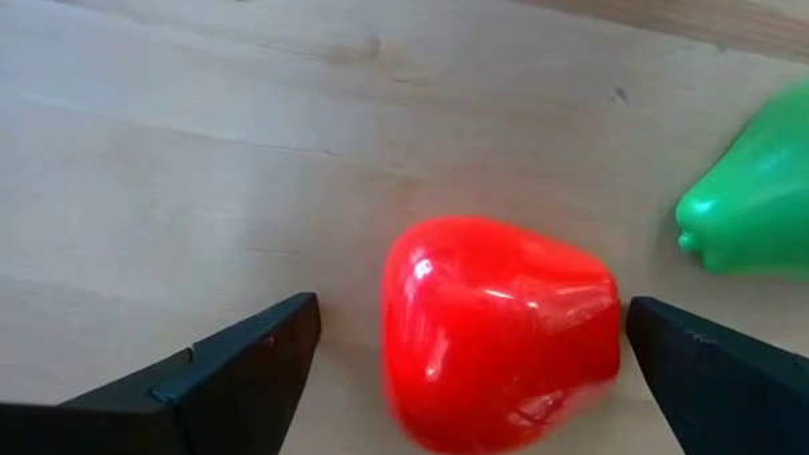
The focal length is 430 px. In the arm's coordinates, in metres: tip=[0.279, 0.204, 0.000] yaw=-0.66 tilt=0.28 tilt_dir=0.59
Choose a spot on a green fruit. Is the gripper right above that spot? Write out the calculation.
Green fruit: pixel (789, 181)
Spot straight below the gripper: (470, 320)
Gap right in the picture ≈ 0.060 m
Gap up in the picture ≈ 0.034 m
Picture right, in the arm's axes = (cos(yaw), sin(yaw)) = (cos(-0.66), sin(-0.66)) = (0.790, -0.613)
Picture up, in the arm's axes = (-sin(yaw), cos(yaw)) = (0.613, 0.790)
Move = gap right × picture right + gap up × picture up = 0.060 × (0.790, -0.613) + 0.034 × (0.613, 0.790) = (0.068, -0.010) m
Goal = tip + move = (0.279, 0.204) + (0.068, -0.010) = (0.347, 0.194) m
Distance to move = √(0.068² + (-0.010)²) = 0.069 m
Lined up (within 0.02 m)? 0.069 ≥ 0.02, so no
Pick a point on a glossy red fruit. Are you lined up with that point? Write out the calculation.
Glossy red fruit: pixel (502, 333)
Spot straight below the gripper: (470, 320)
Gap right in the picture ≈ 0.002 m
Gap up in the picture ≈ 0.004 m
Picture right, in the arm's axes = (cos(yaw), sin(yaw)) = (cos(-0.66), sin(-0.66)) = (0.790, -0.613)
Picture up, in the arm's axes = (-sin(yaw), cos(yaw)) = (0.613, 0.790)
Move = gap right × picture right + gap up × picture up = 0.002 × (0.790, -0.613) + 0.004 × (0.613, 0.790) = (0.004, 0.002) m
Goal = tip + move = (0.279, 0.204) + (0.004, 0.002) = (0.283, 0.206) m
Distance to move = √(0.004² + 0.002²) = 0.004 m
Lined up (within 0.02 m)? 0.004 < 0.02, so yes
